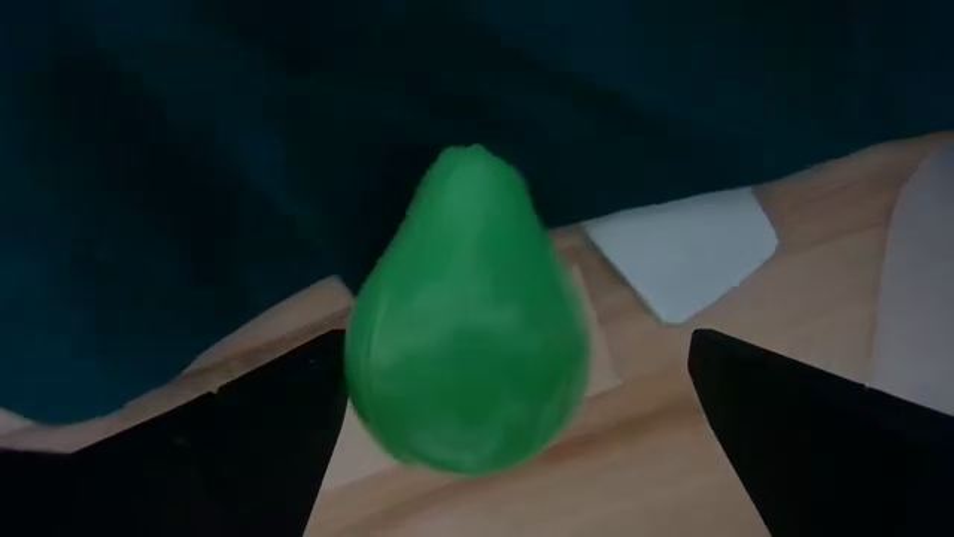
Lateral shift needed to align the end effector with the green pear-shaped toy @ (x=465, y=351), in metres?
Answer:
left by 0.013 m
